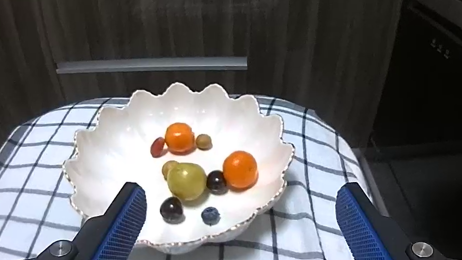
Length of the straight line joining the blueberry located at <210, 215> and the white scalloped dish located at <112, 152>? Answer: It's about 17.9 cm.
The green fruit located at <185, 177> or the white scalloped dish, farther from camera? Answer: That would be the white scalloped dish.
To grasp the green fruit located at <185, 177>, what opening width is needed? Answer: About 4.6 cm, judging by the image.
